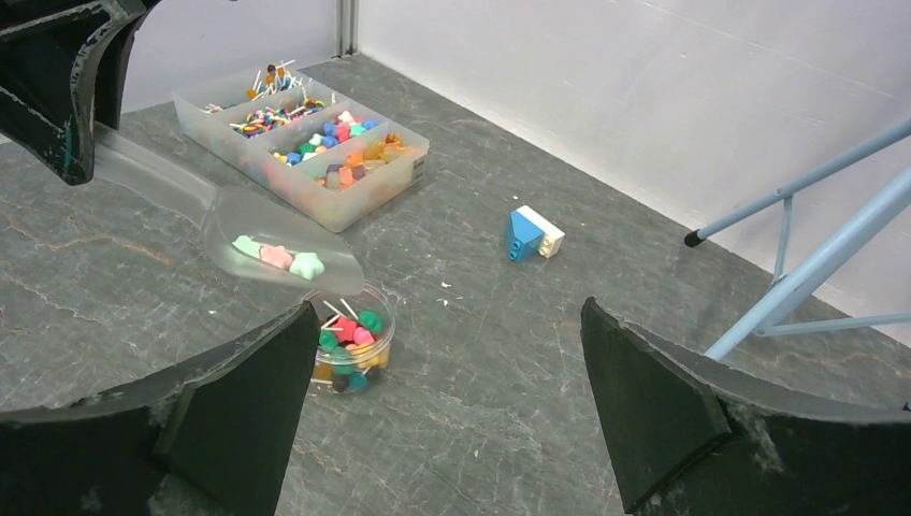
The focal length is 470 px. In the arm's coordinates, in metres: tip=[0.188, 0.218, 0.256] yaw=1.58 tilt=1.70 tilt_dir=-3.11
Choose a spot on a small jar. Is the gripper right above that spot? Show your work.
Small jar: pixel (349, 370)
Spot straight below the gripper: below the picture
Offset right in the picture ≈ -0.046 m
Offset up in the picture ≈ 0.114 m
Picture right, in the arm's axes = (cos(yaw), sin(yaw)) = (cos(1.58), sin(1.58)) = (-0.009, 1.000)
Picture up, in the arm's axes = (-sin(yaw), cos(yaw)) = (-1.000, -0.009)
Move = offset right × picture right + offset up × picture up = -0.046 × (-0.009, 1.000) + 0.114 × (-1.000, -0.009) = (-0.114, -0.047) m
Target = tip + move = (0.188, 0.218) + (-0.114, -0.047) = (0.074, 0.171) m
Length of the move = √((-0.114)² + (-0.047)²) = 0.123 m
Lined up (within 0.02 m)? 0.123 ≥ 0.02, so no
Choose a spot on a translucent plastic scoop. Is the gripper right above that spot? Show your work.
Translucent plastic scoop: pixel (229, 212)
Spot straight below the gripper: below the picture
Offset right in the picture ≈ -0.127 m
Offset up in the picture ≈ 0.134 m
Picture right, in the arm's axes = (cos(yaw), sin(yaw)) = (cos(1.58), sin(1.58)) = (-0.009, 1.000)
Picture up, in the arm's axes = (-sin(yaw), cos(yaw)) = (-1.000, -0.009)
Move = offset right × picture right + offset up × picture up = -0.127 × (-0.009, 1.000) + 0.134 × (-1.000, -0.009) = (-0.133, -0.128) m
Target = tip + move = (0.188, 0.218) + (-0.133, -0.128) = (0.055, 0.090) m
Length of the move = √((-0.133)² + (-0.128)²) = 0.185 m
Lined up (within 0.02 m)? 0.185 ≥ 0.02, so no
